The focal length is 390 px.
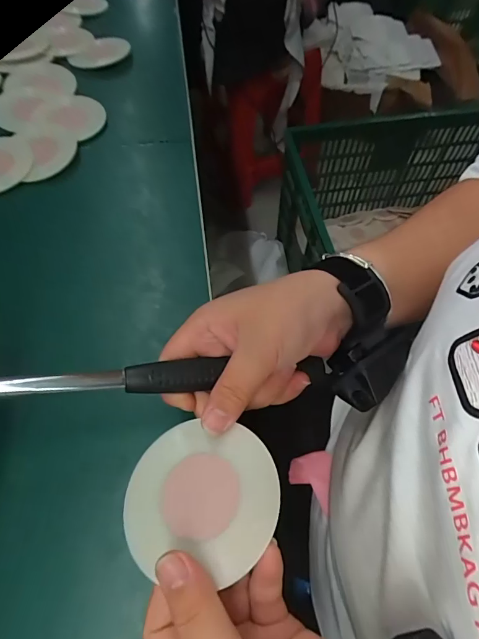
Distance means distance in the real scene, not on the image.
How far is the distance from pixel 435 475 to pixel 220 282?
31.09 inches

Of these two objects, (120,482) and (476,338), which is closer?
(476,338)

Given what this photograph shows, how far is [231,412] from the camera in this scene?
0.232m

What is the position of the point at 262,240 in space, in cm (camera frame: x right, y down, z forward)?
(6.8, -23.1, 114.3)

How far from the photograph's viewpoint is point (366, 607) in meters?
0.243

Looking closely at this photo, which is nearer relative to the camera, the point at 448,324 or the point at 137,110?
the point at 448,324

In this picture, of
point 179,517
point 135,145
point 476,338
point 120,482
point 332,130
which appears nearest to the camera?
point 476,338

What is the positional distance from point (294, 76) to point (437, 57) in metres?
0.680

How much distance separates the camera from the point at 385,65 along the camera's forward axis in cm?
142.5

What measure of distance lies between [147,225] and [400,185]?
1.040 meters

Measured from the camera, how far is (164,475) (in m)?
0.226

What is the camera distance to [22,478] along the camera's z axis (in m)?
0.267

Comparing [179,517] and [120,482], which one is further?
[120,482]

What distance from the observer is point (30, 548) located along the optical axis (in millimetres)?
250

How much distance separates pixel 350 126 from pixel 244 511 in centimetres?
105.5

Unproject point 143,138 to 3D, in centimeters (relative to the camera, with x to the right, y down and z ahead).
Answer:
(-11.5, -21.6, 46.6)

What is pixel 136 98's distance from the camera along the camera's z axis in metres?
0.500

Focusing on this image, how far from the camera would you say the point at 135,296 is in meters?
0.354

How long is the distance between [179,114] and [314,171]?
0.734 metres

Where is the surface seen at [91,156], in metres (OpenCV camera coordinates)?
(-0.171, -0.188, 0.451)

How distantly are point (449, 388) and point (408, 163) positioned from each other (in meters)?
1.126

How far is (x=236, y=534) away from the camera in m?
0.201

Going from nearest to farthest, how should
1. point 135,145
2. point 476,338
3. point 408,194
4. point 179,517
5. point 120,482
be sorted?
1. point 476,338
2. point 179,517
3. point 120,482
4. point 135,145
5. point 408,194
